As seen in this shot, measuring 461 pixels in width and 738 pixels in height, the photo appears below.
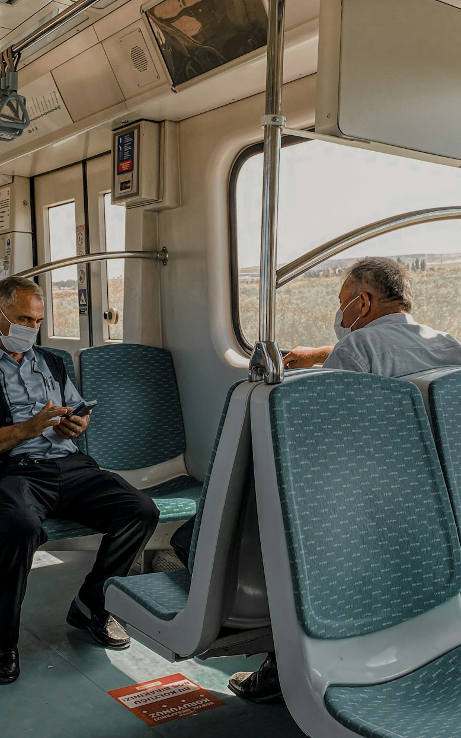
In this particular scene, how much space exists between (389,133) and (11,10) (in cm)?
251

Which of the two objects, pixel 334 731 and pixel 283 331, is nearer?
pixel 334 731

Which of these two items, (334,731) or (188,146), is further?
(188,146)

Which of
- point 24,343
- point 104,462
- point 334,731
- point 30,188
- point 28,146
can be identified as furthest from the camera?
point 30,188

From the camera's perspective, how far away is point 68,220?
585 cm

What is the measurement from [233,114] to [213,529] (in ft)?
9.18

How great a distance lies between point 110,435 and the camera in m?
3.94

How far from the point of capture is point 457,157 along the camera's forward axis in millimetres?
2297

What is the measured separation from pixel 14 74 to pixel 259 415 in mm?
2448

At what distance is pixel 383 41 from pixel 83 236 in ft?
12.5

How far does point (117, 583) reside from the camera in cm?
206

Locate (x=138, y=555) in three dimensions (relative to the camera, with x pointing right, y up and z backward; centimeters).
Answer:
(-40, -81, -342)

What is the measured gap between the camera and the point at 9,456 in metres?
3.20

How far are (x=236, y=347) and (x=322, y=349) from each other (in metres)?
0.96

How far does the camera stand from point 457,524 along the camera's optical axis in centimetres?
205

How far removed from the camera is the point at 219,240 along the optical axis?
4242mm

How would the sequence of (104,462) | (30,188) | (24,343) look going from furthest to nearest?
(30,188) > (104,462) > (24,343)

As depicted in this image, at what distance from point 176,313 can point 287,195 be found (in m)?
1.04

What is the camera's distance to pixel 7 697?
2659mm

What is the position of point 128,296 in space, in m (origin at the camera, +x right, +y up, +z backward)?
(-0.62, 0.44, -4.68)

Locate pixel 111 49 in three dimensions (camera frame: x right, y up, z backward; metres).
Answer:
(-0.63, 1.70, -4.04)

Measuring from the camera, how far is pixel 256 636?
1914 millimetres

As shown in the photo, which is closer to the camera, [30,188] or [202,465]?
[202,465]
